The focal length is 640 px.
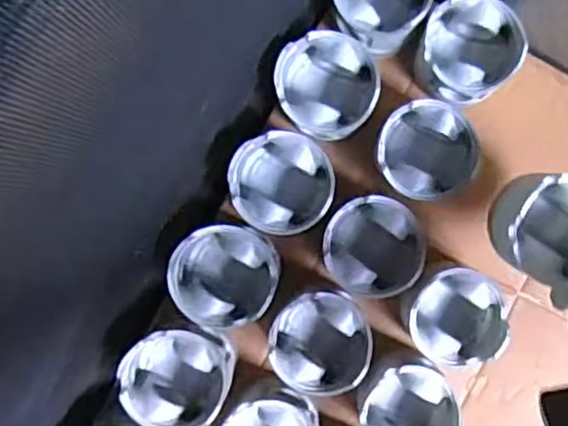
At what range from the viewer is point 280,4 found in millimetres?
553

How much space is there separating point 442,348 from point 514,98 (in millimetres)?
264

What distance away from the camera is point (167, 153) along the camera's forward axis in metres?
0.520

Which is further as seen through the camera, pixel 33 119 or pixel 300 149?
pixel 300 149

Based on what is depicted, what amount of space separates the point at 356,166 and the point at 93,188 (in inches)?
11.07

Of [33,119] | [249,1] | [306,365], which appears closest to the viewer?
[33,119]

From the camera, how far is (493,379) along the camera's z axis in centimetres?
64.3

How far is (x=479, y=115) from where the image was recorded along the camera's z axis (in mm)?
631

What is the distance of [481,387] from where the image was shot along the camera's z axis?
64.5 centimetres

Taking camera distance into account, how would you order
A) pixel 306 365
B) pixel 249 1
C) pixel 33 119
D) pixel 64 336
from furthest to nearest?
pixel 306 365 > pixel 64 336 > pixel 249 1 > pixel 33 119

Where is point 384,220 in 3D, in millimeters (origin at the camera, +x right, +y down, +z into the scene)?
(93, 7, 579)

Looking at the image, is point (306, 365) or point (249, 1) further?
point (306, 365)

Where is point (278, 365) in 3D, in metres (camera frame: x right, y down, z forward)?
(-0.003, 0.137, 0.584)

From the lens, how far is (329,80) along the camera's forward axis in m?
0.616

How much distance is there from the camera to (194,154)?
0.587 metres

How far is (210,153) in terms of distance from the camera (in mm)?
627

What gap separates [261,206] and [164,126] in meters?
0.136

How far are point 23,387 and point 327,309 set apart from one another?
245mm

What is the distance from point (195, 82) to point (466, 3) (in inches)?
10.29

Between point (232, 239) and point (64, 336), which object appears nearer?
point (64, 336)

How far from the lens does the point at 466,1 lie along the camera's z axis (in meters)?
0.564

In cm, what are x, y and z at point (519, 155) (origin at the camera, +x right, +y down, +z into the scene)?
(24.5, -6.0, 63.4)

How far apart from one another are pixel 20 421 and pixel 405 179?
1.225ft
